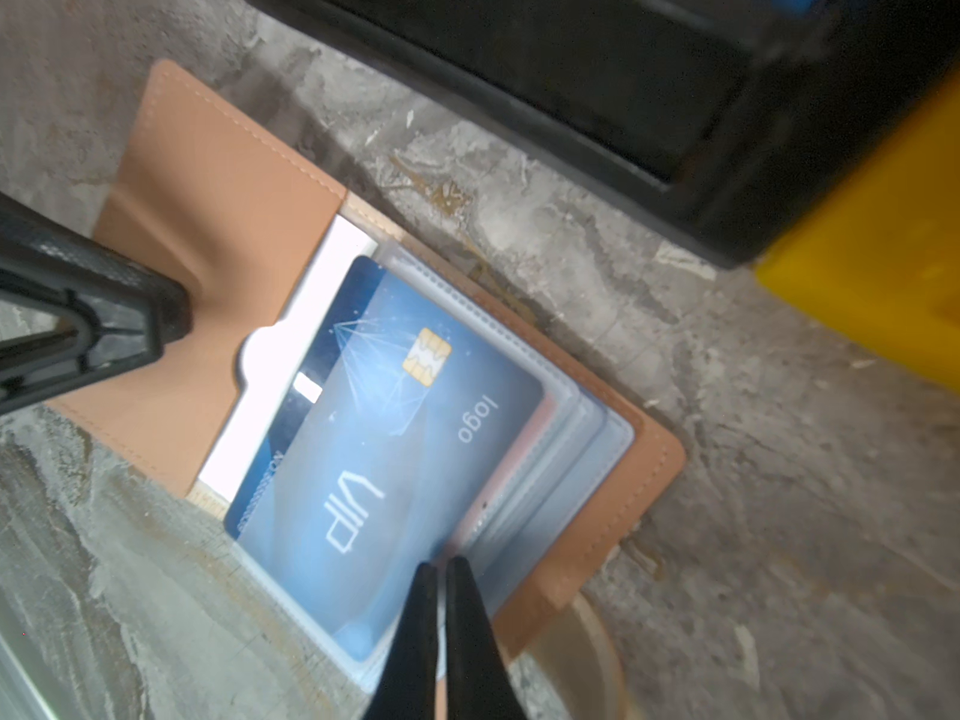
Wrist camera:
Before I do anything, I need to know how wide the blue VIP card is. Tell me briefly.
Maybe 0.053 meters.
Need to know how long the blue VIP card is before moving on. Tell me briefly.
It comes to about 0.081 meters.
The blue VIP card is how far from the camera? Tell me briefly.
Approximately 0.094 meters.
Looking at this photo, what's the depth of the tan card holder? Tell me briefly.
Close to 0.109 meters.
